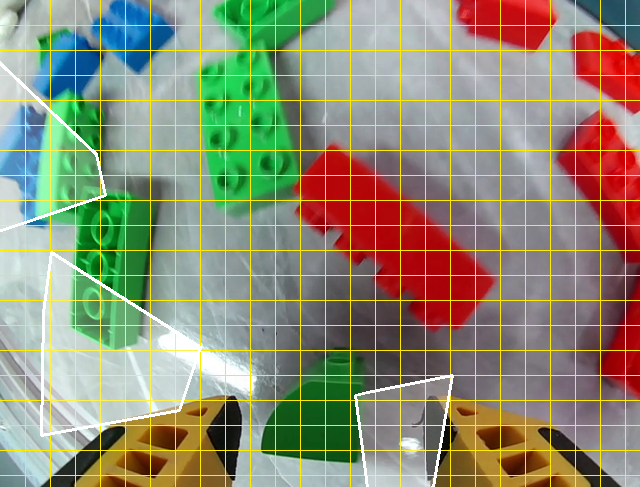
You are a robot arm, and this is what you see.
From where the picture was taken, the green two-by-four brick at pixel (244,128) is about 4.5 inches away.
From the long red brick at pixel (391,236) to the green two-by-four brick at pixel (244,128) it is 2.6 inches.
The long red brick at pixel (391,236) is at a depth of 3.6 inches.
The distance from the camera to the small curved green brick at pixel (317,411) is 3.6 inches.
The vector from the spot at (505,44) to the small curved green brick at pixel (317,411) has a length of 6.8 inches.
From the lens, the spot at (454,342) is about 4.6 inches away.
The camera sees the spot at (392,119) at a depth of 5.0 inches.
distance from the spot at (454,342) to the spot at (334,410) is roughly 2.2 inches
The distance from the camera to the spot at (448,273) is 3.5 inches.
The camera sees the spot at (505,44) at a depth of 4.8 inches.
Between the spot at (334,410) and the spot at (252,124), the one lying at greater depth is the spot at (252,124).
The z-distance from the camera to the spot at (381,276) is 3.9 inches.
